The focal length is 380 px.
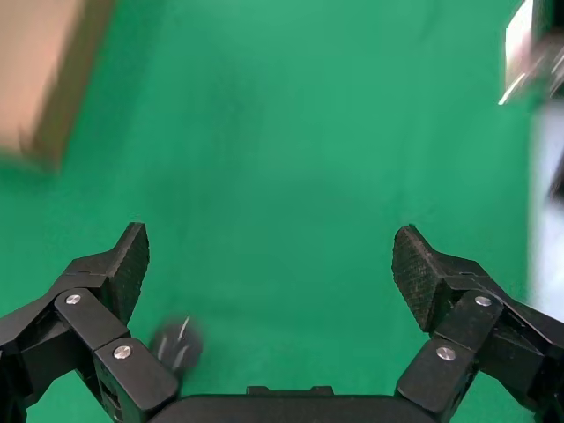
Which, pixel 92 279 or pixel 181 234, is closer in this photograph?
pixel 92 279

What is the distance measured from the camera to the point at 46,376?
96 millimetres

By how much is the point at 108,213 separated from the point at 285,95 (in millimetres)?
165

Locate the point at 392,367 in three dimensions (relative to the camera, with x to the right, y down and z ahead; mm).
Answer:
(77, 111, 280)

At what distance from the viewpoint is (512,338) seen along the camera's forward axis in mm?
106

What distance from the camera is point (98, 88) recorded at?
281 mm

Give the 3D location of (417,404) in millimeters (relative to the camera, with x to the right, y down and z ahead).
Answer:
(25, 37, 76)

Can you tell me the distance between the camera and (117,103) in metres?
0.282

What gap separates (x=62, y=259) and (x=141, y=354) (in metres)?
0.217

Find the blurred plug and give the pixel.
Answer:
[175,345]

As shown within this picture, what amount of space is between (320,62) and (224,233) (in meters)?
0.161

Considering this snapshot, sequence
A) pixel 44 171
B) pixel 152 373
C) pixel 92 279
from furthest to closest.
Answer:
pixel 44 171, pixel 92 279, pixel 152 373

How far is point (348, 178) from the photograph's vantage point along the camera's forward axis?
29.9cm

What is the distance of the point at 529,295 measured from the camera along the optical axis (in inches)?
11.86

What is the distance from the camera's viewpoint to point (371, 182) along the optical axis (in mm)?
301

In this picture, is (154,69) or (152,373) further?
(154,69)

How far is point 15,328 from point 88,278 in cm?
2.4

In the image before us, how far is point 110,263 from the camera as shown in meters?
0.120
